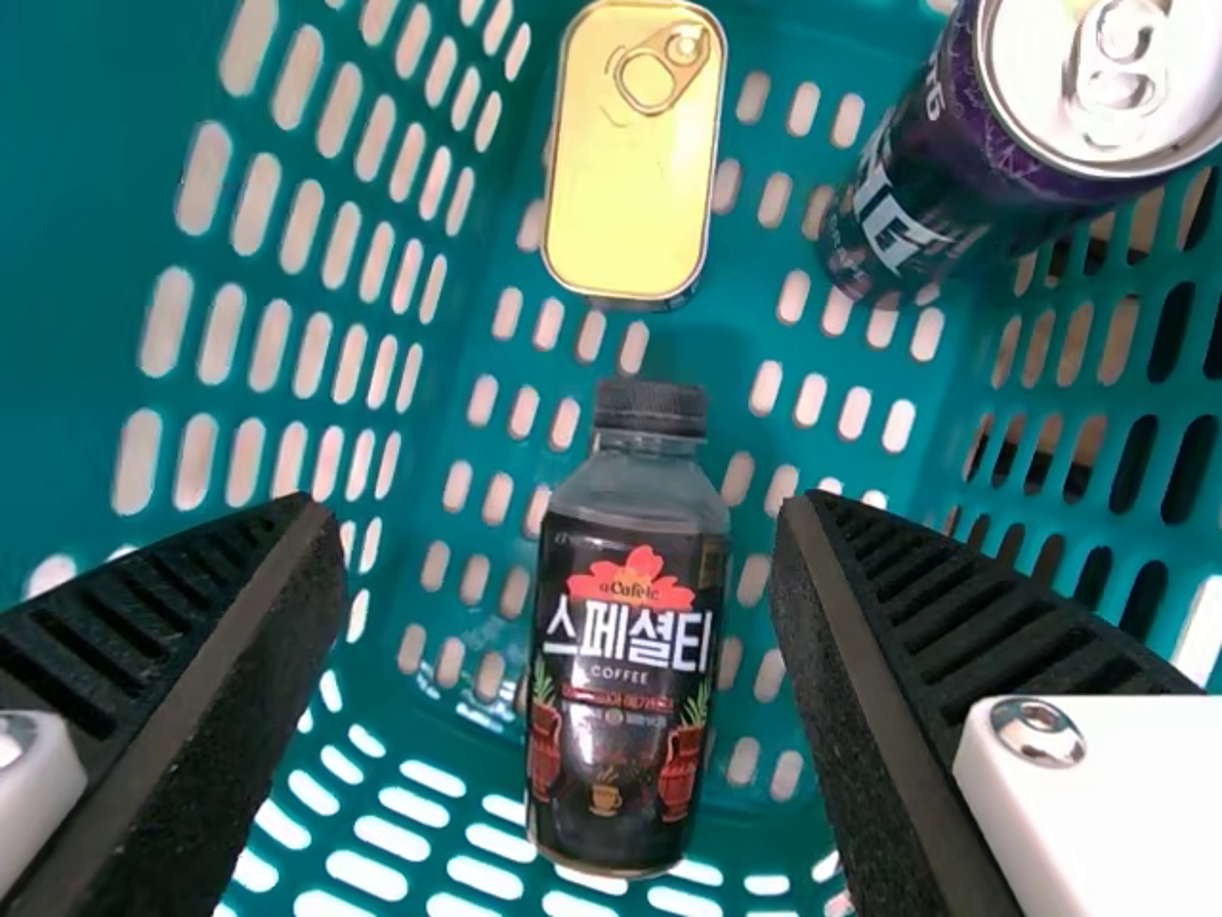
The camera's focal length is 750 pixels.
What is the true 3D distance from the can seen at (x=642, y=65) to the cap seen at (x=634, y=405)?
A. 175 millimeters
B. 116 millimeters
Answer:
B
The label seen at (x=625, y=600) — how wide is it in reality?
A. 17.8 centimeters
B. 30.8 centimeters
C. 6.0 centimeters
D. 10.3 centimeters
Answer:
C
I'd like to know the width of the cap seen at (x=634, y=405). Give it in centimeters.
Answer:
1.6 centimeters
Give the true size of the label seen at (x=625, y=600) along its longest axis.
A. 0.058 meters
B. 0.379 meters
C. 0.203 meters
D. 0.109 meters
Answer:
D
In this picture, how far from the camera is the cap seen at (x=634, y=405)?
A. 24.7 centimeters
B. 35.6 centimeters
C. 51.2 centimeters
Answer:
A
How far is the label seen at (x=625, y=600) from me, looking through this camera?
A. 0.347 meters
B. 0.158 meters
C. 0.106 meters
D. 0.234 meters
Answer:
D
